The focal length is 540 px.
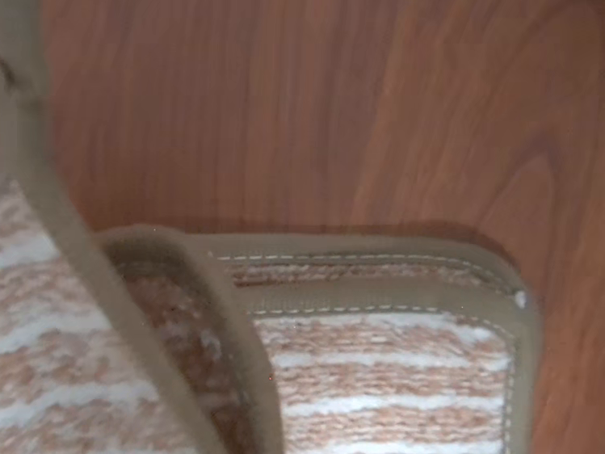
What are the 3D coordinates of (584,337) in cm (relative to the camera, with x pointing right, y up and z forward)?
(8.2, -3.2, 16.5)

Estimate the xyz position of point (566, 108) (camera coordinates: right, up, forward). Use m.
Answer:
(0.071, 0.028, 0.159)

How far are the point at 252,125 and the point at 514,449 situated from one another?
0.112 m

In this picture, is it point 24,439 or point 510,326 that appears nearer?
point 24,439

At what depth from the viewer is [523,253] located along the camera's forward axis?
0.526ft

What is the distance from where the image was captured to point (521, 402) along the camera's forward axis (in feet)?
0.504

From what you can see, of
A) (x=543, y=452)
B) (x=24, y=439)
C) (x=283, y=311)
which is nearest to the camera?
(x=24, y=439)

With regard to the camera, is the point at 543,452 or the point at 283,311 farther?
the point at 543,452

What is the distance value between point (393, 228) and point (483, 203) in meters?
0.026

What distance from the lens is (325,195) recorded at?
152mm

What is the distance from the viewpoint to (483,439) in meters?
0.152

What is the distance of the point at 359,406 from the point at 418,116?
7.5 cm

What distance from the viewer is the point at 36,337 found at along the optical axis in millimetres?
106

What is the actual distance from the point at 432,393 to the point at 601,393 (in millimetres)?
57

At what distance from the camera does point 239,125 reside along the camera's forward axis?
0.147 m

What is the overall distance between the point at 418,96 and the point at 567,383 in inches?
3.58

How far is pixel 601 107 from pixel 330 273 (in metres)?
0.085

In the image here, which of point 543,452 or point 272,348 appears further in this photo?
point 543,452

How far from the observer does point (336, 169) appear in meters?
0.152

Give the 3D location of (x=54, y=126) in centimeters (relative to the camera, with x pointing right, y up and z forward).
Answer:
(-6.5, 2.4, 14.1)

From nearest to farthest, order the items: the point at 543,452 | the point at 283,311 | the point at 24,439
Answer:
the point at 24,439, the point at 283,311, the point at 543,452

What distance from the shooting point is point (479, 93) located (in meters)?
0.156

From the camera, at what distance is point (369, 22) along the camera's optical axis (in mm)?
151
